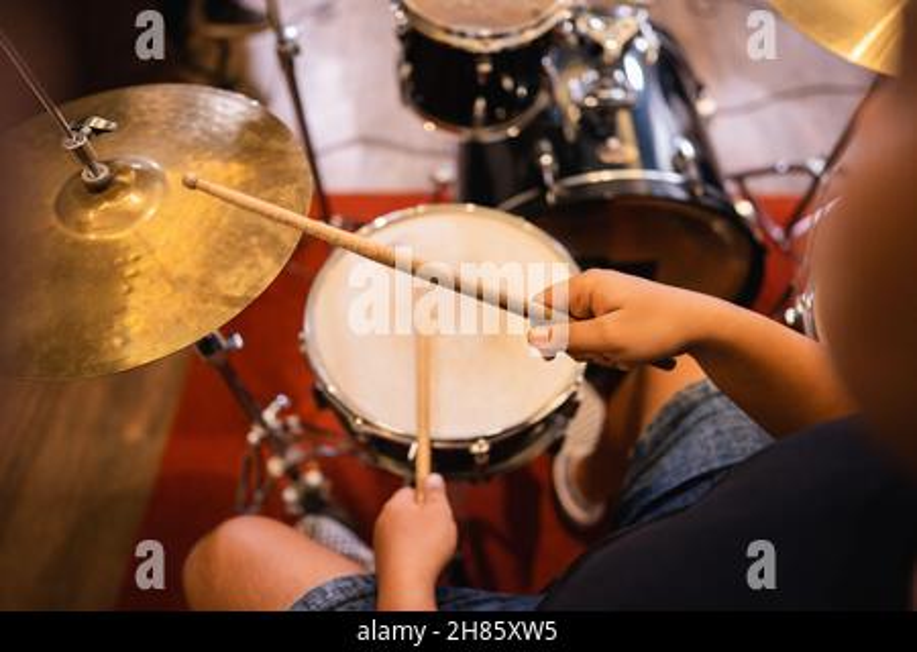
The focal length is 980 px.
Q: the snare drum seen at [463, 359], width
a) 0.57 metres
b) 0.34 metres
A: b) 0.34 metres
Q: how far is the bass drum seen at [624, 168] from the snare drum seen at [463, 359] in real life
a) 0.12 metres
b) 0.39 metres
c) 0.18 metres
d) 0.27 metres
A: b) 0.39 metres
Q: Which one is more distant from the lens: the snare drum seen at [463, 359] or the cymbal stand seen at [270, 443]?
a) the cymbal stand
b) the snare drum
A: a) the cymbal stand
